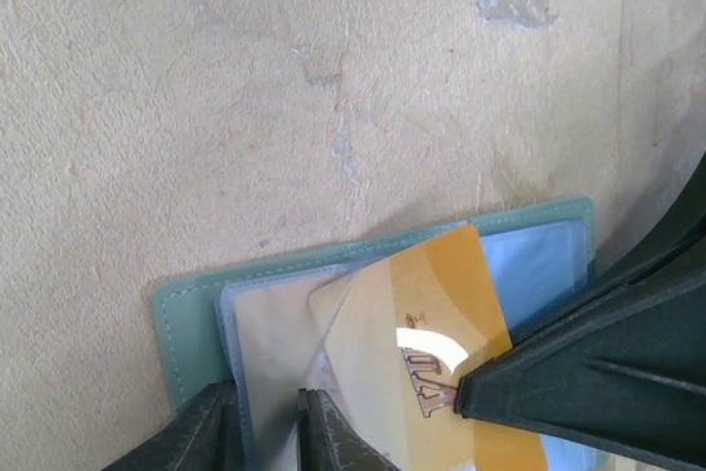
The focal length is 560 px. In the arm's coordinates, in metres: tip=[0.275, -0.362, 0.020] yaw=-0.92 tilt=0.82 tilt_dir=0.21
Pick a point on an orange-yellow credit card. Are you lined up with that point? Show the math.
Orange-yellow credit card: at (408, 319)
Where the gripper would land if lowered vertically: (262, 393)
Offset right in the image ≈ 0.043 m
Offset up in the image ≈ 0.019 m
Image right, in the arm's axes = (cos(yaw), sin(yaw)) = (cos(-0.92), sin(-0.92)) = (0.606, -0.796)
Image up, in the arm's axes = (-sin(yaw), cos(yaw)) = (0.796, 0.606)
Move = offset right × image right + offset up × image up = 0.043 × (0.606, -0.796) + 0.019 × (0.796, 0.606) = (0.041, -0.023) m
Goal = tip + move = (0.275, -0.362) + (0.041, -0.023) = (0.316, -0.385) m
Length of the move = √(0.041² + (-0.023)²) = 0.047 m
Lined up (within 0.02 m)? 0.047 ≥ 0.02, so no
